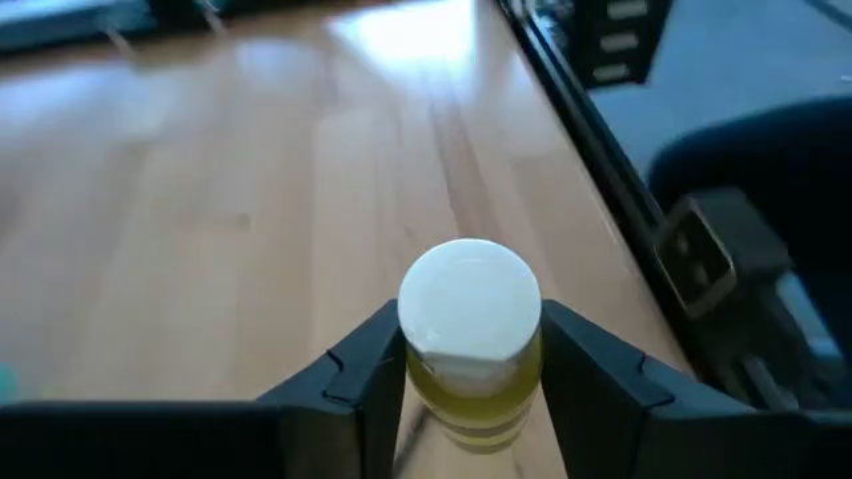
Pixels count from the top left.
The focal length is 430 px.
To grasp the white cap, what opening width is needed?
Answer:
Approximately 26mm.
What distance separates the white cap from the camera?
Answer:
81mm.
